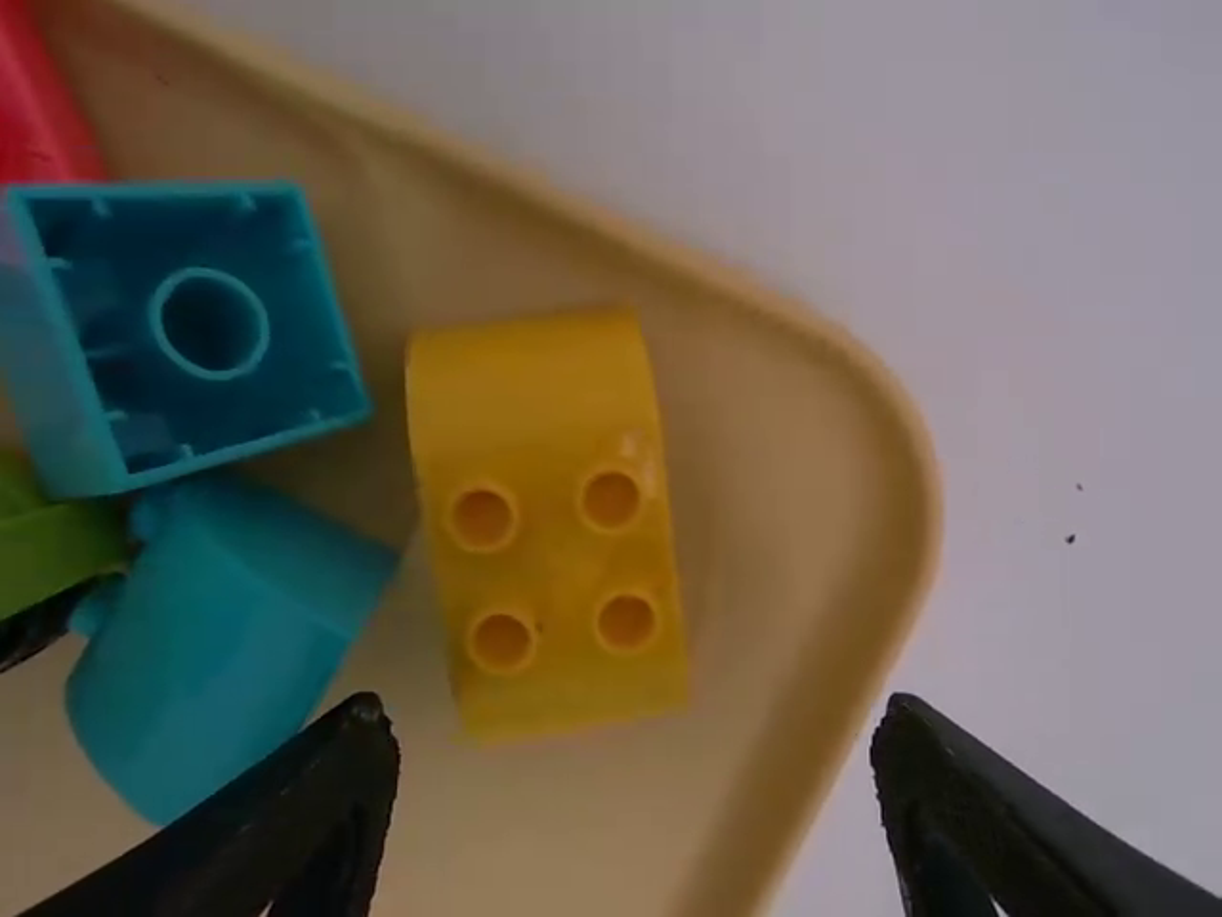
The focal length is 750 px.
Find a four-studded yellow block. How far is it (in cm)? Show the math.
Position in the image: (564, 537)
Edge pixels: (520, 322), (575, 727)
Size in the image = √((575 - 520)² + (727 - 322)²) = 409 px
Real size ≈ 5.6 cm
Depth = focal length × real size / size in the image = 750 × 5.6 / 409 = 10.3 cm
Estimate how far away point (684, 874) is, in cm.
12.7
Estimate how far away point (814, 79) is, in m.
0.113
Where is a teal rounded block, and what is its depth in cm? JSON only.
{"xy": [231, 633], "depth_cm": 9.0}
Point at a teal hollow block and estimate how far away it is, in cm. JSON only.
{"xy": [212, 335], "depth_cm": 9.4}
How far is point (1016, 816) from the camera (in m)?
0.063
